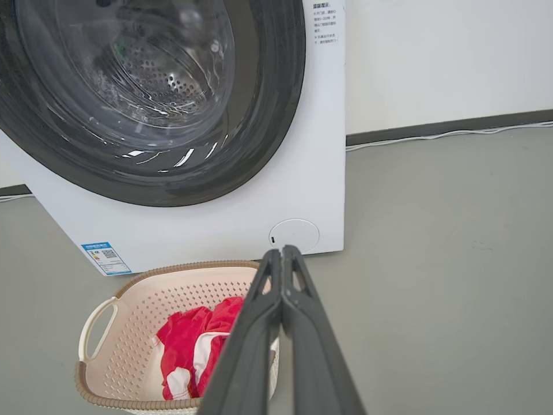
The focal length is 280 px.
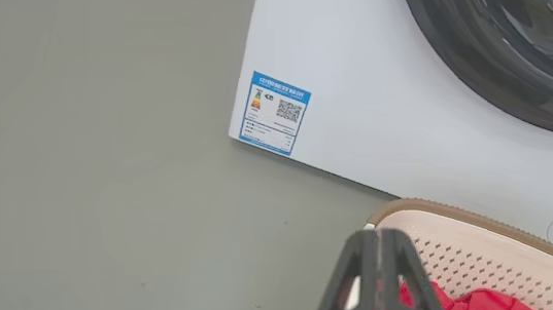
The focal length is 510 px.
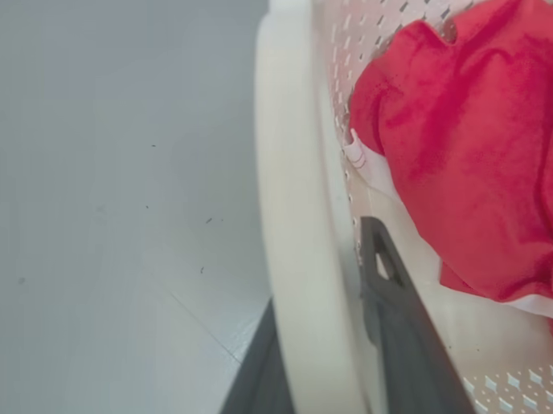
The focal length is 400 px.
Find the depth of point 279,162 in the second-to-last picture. approx. 691 mm
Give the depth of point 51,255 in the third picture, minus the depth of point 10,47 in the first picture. -120 mm
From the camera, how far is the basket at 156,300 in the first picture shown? approx. 546 mm
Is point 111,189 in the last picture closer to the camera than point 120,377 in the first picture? yes
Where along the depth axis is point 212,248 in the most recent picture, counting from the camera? approx. 244 mm
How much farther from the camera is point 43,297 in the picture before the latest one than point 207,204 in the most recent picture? 282 mm
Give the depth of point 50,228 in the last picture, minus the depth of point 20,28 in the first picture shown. -115 mm
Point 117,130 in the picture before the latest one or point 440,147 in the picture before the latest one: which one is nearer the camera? point 440,147 in the picture before the latest one
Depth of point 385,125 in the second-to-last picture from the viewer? approx. 583 mm
